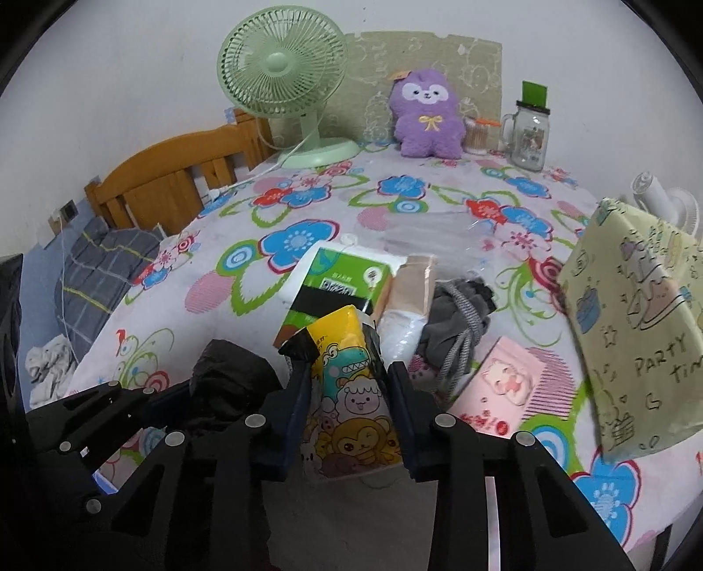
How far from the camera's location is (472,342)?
5.87 inches

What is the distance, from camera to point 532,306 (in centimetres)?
18.5

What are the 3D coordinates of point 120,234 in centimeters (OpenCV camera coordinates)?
(-82.9, -24.2, 69.6)

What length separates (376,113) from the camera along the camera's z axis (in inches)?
20.29

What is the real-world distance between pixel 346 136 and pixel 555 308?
0.59m

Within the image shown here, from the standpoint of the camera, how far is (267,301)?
22.1cm

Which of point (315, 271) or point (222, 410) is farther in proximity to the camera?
point (315, 271)

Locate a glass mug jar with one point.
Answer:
[530, 136]

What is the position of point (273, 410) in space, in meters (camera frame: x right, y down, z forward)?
(-0.026, 0.038, 0.086)

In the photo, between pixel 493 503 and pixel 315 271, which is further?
pixel 315 271

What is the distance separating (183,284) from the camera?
0.830 feet

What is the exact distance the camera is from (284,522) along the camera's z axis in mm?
105

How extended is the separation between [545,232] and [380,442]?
0.30 m

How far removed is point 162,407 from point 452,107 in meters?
0.60

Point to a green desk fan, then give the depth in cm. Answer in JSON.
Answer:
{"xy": [286, 79], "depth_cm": 30.7}

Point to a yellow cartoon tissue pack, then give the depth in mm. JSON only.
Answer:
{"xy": [352, 395], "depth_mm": 102}

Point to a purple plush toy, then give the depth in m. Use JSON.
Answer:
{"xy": [429, 117], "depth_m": 0.398}

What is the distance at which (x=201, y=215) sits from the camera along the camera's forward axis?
1.240ft

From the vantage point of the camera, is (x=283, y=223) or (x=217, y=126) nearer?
(x=283, y=223)

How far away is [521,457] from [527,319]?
0.503 ft

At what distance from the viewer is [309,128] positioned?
0.46 meters

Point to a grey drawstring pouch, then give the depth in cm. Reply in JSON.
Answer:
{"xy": [457, 321], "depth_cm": 15.0}

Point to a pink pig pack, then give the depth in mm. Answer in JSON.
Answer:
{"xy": [505, 387], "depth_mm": 136}
